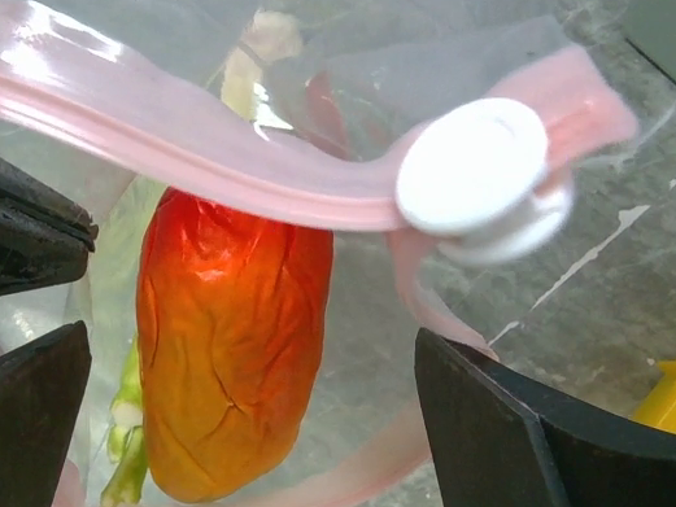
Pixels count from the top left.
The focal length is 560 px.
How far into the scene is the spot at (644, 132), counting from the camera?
Its depth is about 393 mm.
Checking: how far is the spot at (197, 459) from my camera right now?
It's 151 mm away.
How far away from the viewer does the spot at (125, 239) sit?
367 mm from the camera.
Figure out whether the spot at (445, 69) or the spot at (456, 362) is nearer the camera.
The spot at (456, 362) is closer.
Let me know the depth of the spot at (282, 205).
That's 70 mm.
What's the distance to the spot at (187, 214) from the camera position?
The depth is 136 mm.
